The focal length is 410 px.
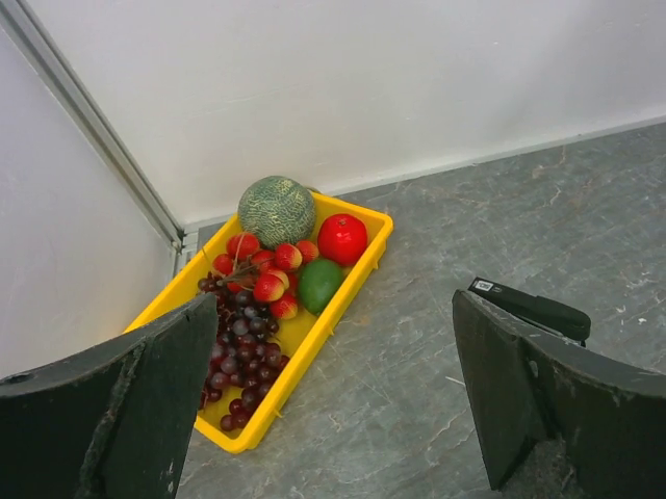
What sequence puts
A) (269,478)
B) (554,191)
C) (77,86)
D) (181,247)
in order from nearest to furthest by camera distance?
(269,478), (77,86), (554,191), (181,247)

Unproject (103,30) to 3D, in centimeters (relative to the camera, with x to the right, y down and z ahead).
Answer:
(-30.4, -28.4, 52.1)

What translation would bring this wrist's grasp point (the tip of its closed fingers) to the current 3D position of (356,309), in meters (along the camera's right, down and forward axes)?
(0.027, 0.065, 0.436)

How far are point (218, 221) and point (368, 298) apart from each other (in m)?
0.351

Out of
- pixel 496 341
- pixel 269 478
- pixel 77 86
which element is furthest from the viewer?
pixel 77 86

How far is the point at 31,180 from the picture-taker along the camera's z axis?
1.495ft

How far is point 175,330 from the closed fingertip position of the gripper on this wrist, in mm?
57

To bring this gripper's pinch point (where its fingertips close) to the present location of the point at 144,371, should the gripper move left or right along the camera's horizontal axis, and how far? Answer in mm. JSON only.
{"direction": "left", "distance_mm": 43}

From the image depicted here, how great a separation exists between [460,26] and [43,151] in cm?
57.6

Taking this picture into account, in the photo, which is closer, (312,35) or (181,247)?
(312,35)

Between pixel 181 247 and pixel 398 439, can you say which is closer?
pixel 398 439

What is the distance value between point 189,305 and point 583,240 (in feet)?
2.024

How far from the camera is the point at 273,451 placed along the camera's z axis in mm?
481

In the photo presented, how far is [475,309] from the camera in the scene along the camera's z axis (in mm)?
126

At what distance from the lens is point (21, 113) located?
46.2 centimetres

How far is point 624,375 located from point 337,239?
1.704 feet

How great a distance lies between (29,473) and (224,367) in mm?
454

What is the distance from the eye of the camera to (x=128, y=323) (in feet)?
1.909

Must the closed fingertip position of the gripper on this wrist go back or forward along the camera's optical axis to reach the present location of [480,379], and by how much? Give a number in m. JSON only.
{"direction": "back", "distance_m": 0.029}

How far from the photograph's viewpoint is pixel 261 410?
453 mm

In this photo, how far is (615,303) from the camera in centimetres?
52.5

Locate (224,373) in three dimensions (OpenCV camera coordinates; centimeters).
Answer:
(-14.0, 15.0, 49.5)

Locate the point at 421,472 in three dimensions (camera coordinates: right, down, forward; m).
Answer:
(0.090, 0.242, 0.442)

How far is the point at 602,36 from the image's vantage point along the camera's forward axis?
625mm

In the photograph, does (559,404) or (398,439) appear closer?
(559,404)

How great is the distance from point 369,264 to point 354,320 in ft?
0.282

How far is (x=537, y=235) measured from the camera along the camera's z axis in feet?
2.011
